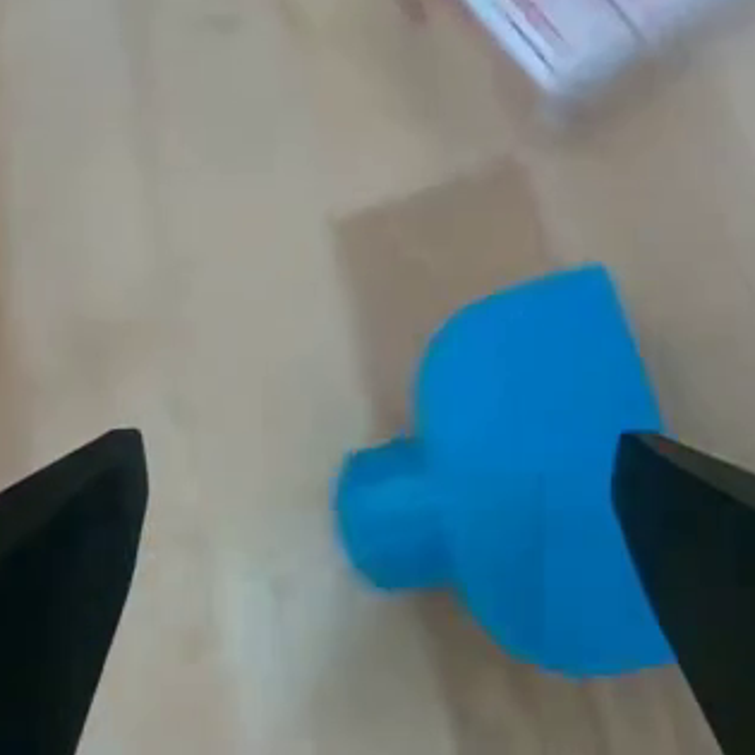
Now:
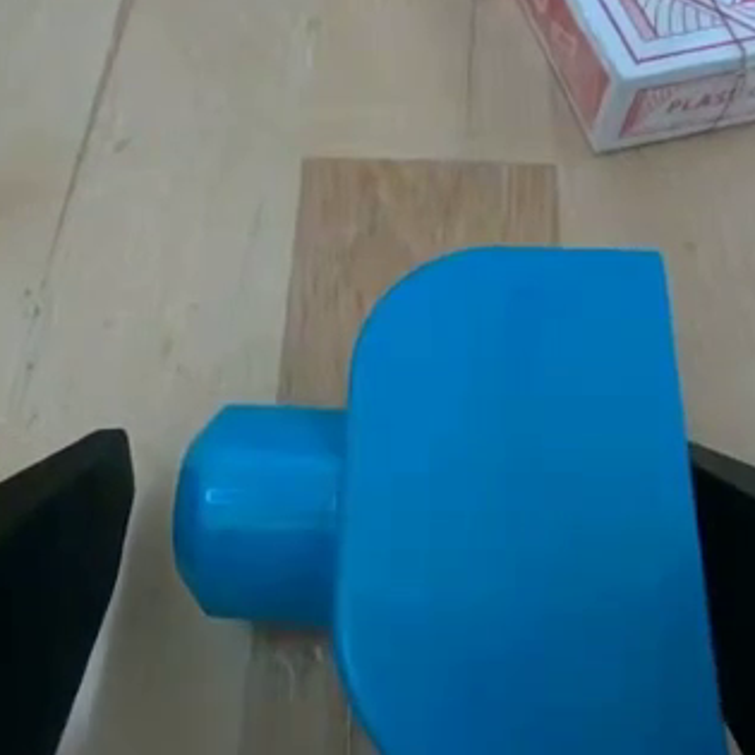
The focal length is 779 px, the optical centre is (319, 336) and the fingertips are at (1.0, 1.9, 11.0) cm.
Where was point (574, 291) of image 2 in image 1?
[555, 322]
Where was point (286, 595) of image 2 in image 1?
[426, 572]
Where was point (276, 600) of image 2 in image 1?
[421, 576]
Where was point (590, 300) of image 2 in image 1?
[568, 326]
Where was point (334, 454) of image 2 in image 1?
[430, 475]
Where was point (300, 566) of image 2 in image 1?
[428, 549]
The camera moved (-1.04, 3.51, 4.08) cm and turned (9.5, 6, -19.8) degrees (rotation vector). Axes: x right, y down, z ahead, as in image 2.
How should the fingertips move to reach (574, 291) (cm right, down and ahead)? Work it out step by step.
Same point in image 1: (555, 322)
Lens distortion: small
With the camera's turn undone = (555, 322) rotated by (-9.5, -6, 19.8) degrees = (442, 515)
Shift in y = 515 - 291 = 224 px
Pixels from centre = 515 - 336 = 179 px
Depth = (focal length · move down - pixels from centre · move ahead) / shift = (779 · 3.51 - 179 · 4.08) / 224 = (2734.29 - 730.32) / 224 = 2003.97 / 224 = 8.9 cm
Right of the camera = (x - centre x) · depth / focal length = (574 - 319) · 8.9 / 779 = 2.9 cm
Down from the camera = (y - centre y) · depth / focal length = (291 - 336) · 8.9 / 779 = -0.5 cm
Offset = (right, down, depth) - fingertips = (2.9, -0.5, 8.9) - (1.0, 1.9, 11.0) = (1.9, -2.4, -2.1) cm
Between the fingers? no
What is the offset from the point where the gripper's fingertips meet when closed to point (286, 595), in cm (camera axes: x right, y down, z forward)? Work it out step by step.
Same point in image 1: (426, 572)
Lens distortion: small
With the camera's turn undone = (426, 572) rotated by (-9.5, -6, 19.8) degrees = (235, 728)
Shift in y = 728 - 595 = 133 px
Pixels from centre = 728 - 336 = 392 px
Depth = (focal length · move down - pixels from centre · move ahead) / shift = (779 · 3.51 - 392 · 4.08) / 133 = (2734.29 - 1599.36) / 133 = 1134.93 / 133 = 8.5 cm
Right of the camera = (x - centre x) · depth / focal length = (286 - 319) · 8.5 / 779 = -0.4 cm
Down from the camera = (y - centre y) · depth / focal length = (595 - 336) · 8.5 / 779 = 2.8 cm
Offset = (right, down, depth) - fingertips = (-0.4, 2.8, 8.5) - (1.0, 1.9, 11.0) = (-1.4, 0.9, -2.5) cm
Between the fingers? maybe
